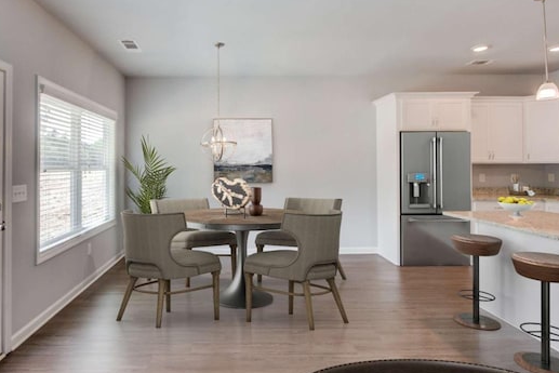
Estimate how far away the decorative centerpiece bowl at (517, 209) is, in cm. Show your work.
Edges: (498, 204), (533, 204)
Physical size ≈ 27.7 cm
Apparent size = 533 - 498 = 35 px
Focal length ≈ 390 px
Distance from the camera = focal length × physical size / apparent size = 390 × 27.7 / 35 = 308.7 cm
